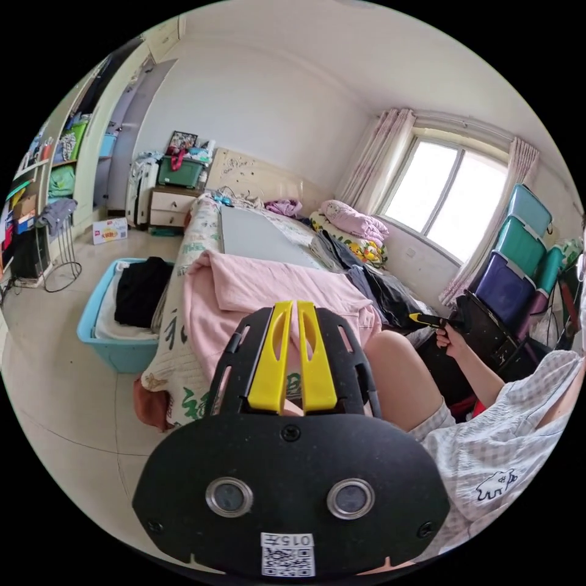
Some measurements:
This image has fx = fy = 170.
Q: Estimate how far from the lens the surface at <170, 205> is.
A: It's 143.3 cm away.
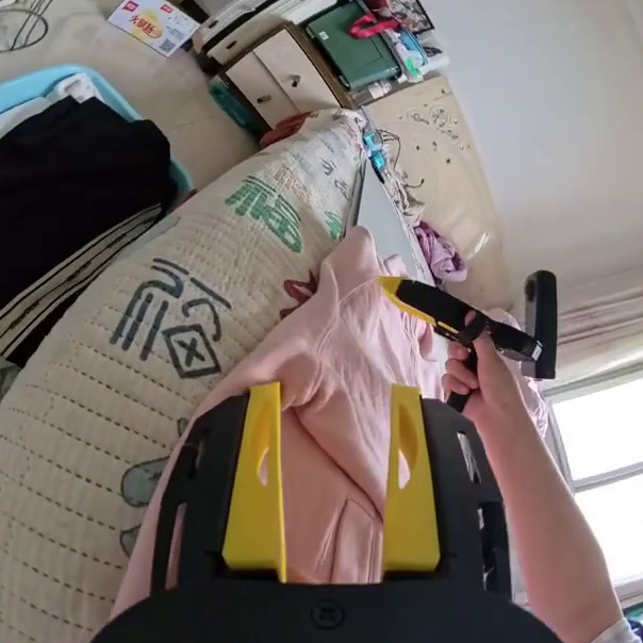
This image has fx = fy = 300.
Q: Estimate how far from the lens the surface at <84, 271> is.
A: It's 33.8 cm away.
